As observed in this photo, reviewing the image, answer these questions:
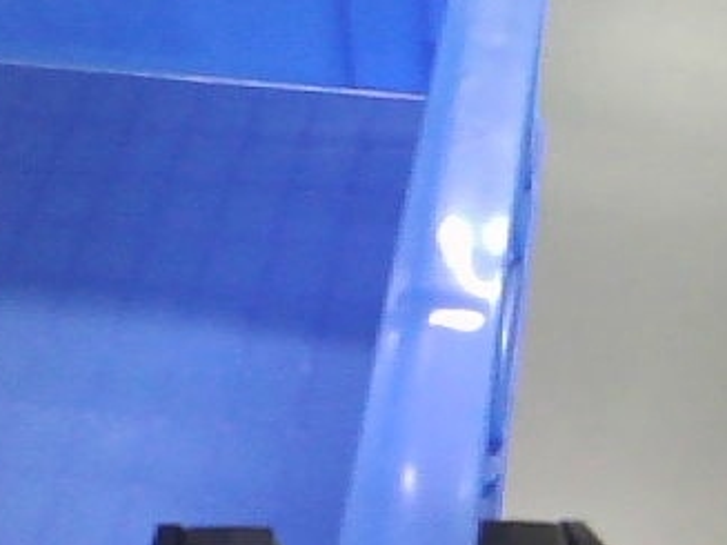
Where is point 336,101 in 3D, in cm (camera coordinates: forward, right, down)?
(37.7, -0.9, -5.9)

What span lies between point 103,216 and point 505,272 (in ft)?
0.74

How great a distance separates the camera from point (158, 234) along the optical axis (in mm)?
349

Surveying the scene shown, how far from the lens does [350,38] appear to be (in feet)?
1.17

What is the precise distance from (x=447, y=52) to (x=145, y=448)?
16.5 cm

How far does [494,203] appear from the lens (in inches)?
5.89

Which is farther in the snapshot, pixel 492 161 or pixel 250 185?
pixel 250 185

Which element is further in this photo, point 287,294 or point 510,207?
point 287,294

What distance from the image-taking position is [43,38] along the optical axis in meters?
0.36

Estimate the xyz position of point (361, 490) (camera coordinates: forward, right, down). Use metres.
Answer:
(0.122, 0.000, 0.024)

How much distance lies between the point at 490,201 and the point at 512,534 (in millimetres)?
52

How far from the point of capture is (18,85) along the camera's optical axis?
39.5 cm

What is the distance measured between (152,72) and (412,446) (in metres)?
0.28

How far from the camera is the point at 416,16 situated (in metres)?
0.35

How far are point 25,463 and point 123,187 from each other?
100mm

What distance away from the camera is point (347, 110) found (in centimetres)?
37.6

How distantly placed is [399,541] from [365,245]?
238 millimetres

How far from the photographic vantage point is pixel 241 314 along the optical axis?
0.33 metres

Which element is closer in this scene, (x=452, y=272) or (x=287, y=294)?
(x=452, y=272)

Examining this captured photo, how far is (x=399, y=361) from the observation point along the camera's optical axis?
135 mm

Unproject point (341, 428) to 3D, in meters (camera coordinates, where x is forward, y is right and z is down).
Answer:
(0.325, -0.006, 0.046)
